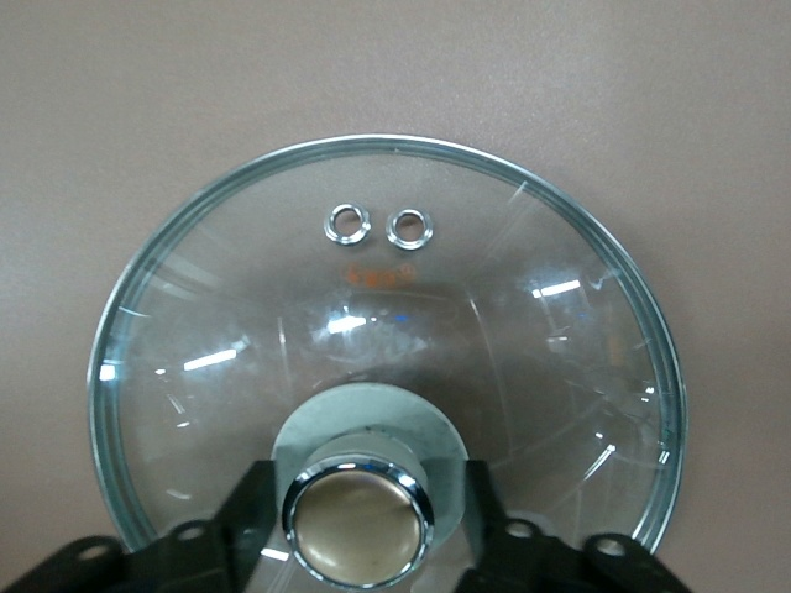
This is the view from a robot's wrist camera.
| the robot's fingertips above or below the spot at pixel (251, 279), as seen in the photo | below |
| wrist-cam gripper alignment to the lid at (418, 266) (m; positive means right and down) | [0.02, -0.07] |
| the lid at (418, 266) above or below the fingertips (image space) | above |
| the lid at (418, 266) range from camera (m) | 0.18 |
